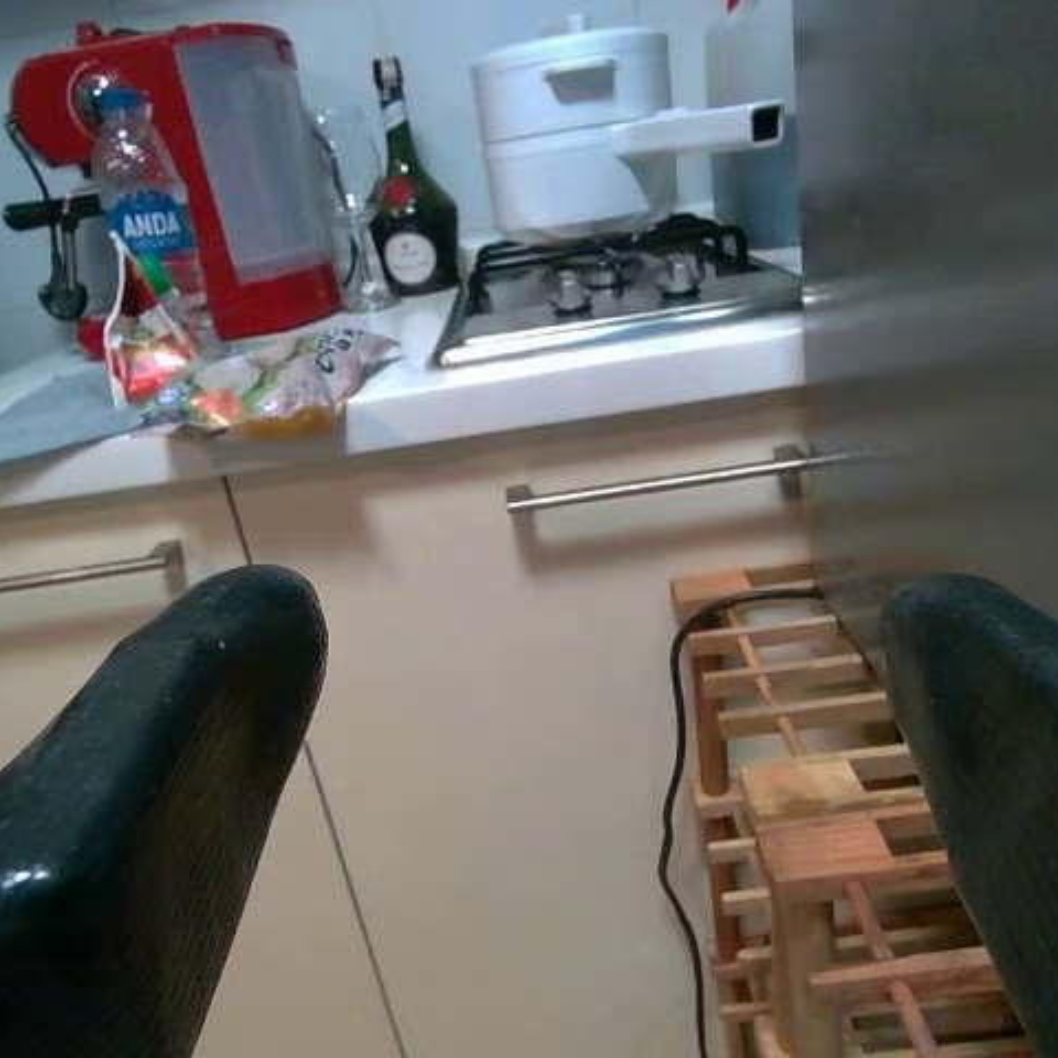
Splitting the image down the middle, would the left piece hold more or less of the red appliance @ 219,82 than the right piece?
More.
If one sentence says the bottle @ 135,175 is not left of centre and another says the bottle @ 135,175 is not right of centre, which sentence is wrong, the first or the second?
The first.
